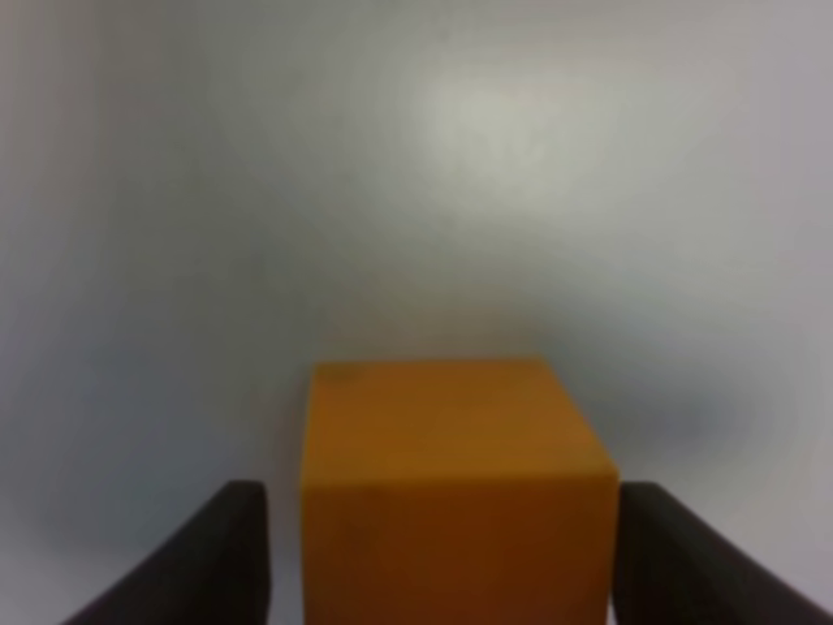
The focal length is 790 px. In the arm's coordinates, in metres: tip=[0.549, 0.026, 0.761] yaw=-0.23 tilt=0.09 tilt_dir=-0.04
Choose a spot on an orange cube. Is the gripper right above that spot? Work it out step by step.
Orange cube: pixel (461, 485)
Going straight down, the gripper lands at: (445, 509)
Error right in the picture ≈ 0.001 m
Error up in the picture ≈ 0.014 m
Picture right, in the arm's axes = (cos(yaw), sin(yaw)) = (cos(-0.23), sin(-0.23)) = (0.974, -0.228)
Picture up, in the arm's axes = (-sin(yaw), cos(yaw)) = (0.228, 0.974)
Move = error right × picture right + error up × picture up = 0.001 × (0.974, -0.228) + 0.014 × (0.228, 0.974) = (0.004, 0.013) m
New position = tip + move = (0.549, 0.026) + (0.004, 0.013) = (0.553, 0.039) m
Distance to move = √(0.004² + 0.013²) = 0.014 m
Lined up (within 0.02 m)? 0.014 < 0.02, so yes
